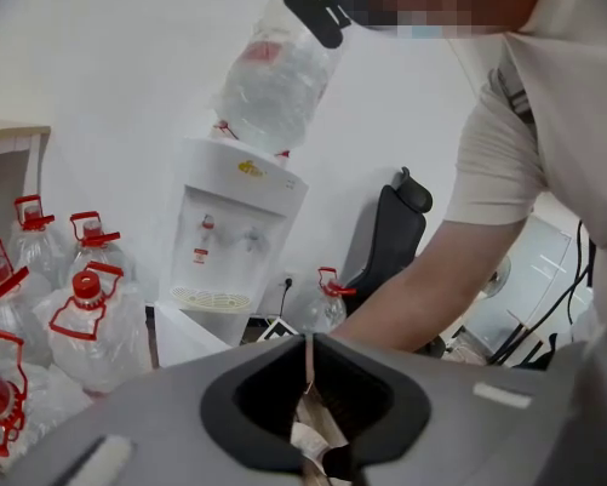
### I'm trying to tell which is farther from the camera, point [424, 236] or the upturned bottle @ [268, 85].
point [424, 236]

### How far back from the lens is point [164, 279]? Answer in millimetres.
394 mm

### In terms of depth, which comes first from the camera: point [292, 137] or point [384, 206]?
point [292, 137]

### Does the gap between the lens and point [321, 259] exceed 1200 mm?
no

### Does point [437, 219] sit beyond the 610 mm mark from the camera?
yes

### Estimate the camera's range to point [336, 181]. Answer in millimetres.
774 mm

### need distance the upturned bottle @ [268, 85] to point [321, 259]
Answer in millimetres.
763 mm

